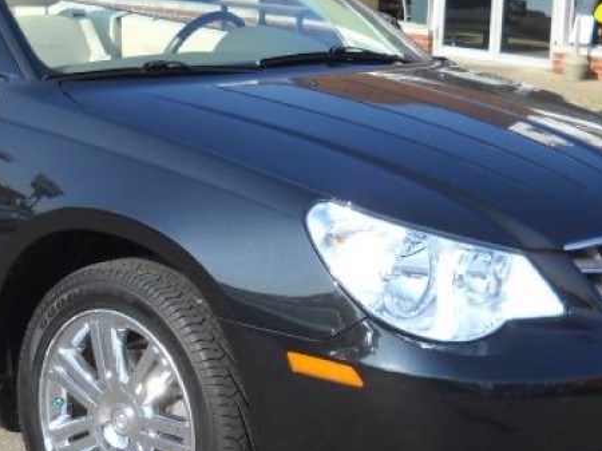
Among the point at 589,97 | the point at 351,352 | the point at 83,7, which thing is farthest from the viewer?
the point at 589,97

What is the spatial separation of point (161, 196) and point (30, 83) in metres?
0.70

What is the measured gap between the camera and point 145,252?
4.20 m

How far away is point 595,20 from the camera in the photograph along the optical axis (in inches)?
631

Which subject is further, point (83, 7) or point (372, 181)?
point (83, 7)

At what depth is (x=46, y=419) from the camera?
4.34 metres

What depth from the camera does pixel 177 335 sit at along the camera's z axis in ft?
13.0

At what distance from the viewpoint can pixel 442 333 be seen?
12.3 ft

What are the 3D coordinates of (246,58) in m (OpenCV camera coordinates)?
(-0.16, -0.51, 5.08)

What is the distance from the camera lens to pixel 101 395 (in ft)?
13.8

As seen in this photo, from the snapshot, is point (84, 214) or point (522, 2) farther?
point (522, 2)

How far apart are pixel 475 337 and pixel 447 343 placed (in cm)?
7

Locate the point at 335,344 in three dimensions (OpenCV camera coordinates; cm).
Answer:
(8, 27, 375)

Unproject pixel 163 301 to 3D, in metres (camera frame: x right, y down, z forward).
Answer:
(-0.33, 0.18, 4.01)

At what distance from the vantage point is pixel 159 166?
4116 millimetres

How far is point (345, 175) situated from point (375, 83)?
1005 millimetres

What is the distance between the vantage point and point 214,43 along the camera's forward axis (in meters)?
5.09

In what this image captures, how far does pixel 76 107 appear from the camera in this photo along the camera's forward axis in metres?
4.41

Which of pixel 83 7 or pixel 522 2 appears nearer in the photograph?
pixel 83 7

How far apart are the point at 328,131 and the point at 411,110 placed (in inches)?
16.7

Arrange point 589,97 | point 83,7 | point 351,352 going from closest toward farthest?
1. point 351,352
2. point 83,7
3. point 589,97

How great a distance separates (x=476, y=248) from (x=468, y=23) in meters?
13.7

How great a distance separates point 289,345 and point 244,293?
0.58 feet
